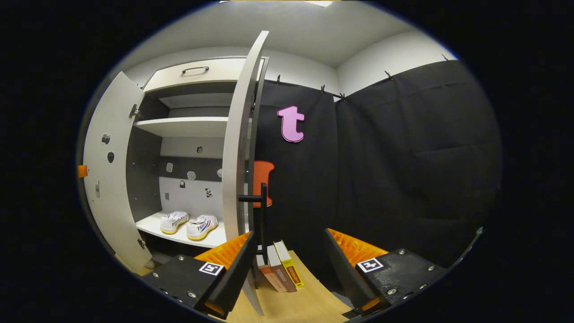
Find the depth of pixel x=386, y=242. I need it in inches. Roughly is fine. 20 inches
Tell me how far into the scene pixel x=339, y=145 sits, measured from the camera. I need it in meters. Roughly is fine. 0.89 meters
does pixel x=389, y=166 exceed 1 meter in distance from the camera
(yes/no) no
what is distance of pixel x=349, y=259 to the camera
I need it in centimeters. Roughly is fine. 8 centimeters
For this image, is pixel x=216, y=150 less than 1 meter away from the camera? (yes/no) yes
